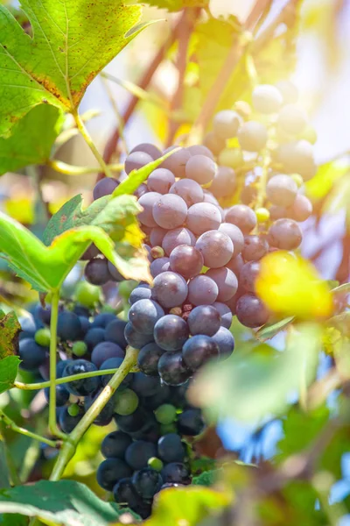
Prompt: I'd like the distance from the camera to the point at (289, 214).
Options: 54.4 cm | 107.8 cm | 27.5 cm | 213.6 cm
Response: 54.4 cm

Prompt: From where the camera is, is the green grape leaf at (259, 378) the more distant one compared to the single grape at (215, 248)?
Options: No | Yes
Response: No

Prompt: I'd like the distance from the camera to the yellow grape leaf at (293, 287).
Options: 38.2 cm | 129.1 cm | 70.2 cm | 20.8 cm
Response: 38.2 cm

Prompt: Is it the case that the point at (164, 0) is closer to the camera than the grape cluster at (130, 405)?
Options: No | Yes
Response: No

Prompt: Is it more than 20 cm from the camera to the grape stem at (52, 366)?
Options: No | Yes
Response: Yes

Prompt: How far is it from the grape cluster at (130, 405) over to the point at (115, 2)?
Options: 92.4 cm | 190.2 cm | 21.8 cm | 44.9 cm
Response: 21.8 cm

